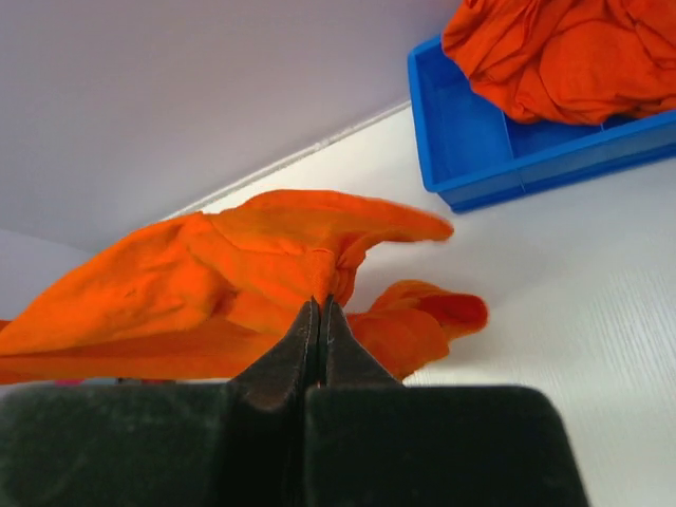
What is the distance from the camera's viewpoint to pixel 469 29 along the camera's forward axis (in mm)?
431

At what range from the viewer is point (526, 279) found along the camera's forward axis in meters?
0.452

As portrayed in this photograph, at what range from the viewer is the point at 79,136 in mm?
596

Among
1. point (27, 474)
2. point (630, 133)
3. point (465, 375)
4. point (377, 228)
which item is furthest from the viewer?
point (465, 375)

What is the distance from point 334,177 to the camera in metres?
0.635

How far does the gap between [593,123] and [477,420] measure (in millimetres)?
463

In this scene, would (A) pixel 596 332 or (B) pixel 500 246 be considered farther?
(B) pixel 500 246

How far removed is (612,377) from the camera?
0.390 m

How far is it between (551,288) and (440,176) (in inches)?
6.74

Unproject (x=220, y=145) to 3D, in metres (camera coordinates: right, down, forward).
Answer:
(-0.190, -0.173, 0.649)

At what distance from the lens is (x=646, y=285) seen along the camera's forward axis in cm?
39.4

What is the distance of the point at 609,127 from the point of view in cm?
41.0

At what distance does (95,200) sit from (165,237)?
26.14 inches

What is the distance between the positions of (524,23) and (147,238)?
416 mm

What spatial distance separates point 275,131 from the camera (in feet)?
2.065

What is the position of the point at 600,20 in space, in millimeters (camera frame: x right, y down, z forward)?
(260, -236, 411)

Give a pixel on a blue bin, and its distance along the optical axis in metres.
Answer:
(465, 138), 0.522 metres

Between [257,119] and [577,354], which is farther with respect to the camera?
[257,119]
